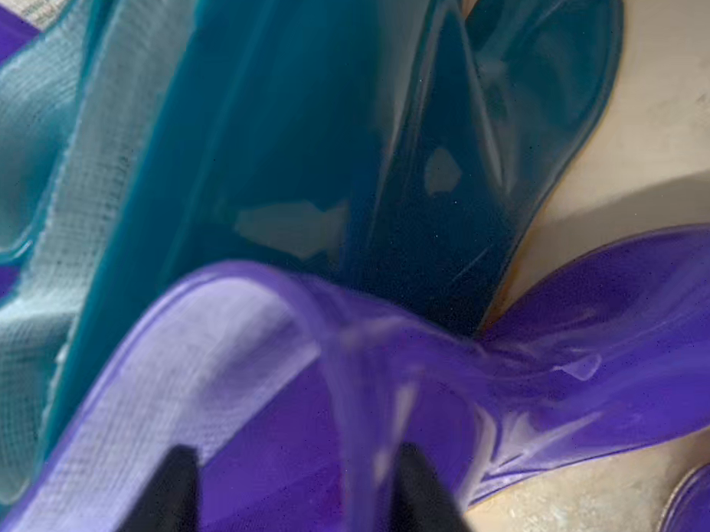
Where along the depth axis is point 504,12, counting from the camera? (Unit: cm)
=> 30.7 cm
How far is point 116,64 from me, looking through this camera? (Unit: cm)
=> 9.1 cm
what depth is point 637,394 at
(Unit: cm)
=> 24.6 cm
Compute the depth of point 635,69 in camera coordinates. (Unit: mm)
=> 306 mm
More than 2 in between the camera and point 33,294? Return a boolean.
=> true
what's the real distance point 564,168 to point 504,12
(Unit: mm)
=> 94 mm
